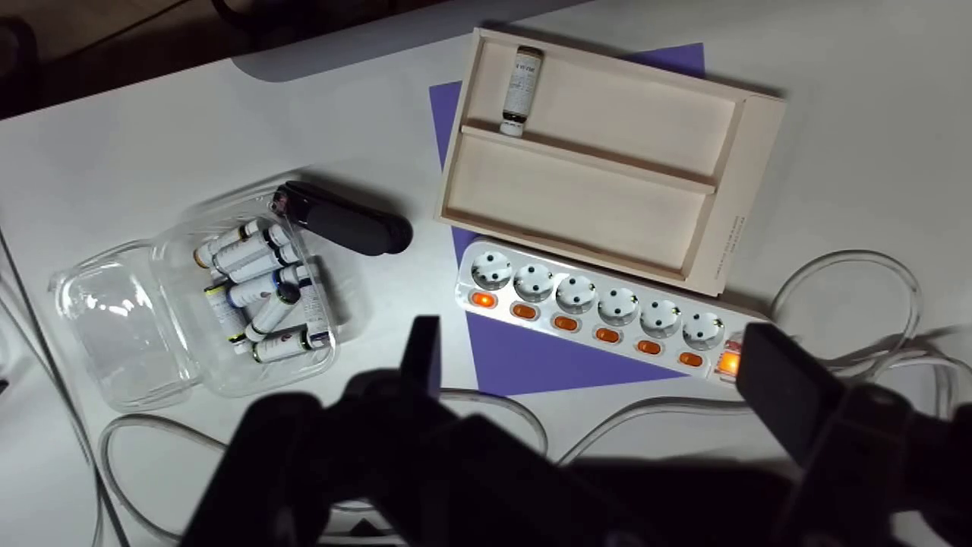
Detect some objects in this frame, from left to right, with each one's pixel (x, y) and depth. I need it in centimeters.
- clear plastic container: [144, 324], 61.8 cm
- small glass vial: [231, 320], 58.5 cm
- small glass vial: [254, 290], 57.2 cm
- small glass vial: [278, 306], 57.7 cm
- small glass vial: [285, 255], 56.3 cm
- small glass vial: [286, 345], 59.2 cm
- small glass vial: [317, 322], 58.1 cm
- purple paper sheet: [509, 359], 59.7 cm
- small glass vial: [528, 61], 50.8 cm
- wooden tray: [629, 168], 53.1 cm
- white power strip: [699, 336], 54.9 cm

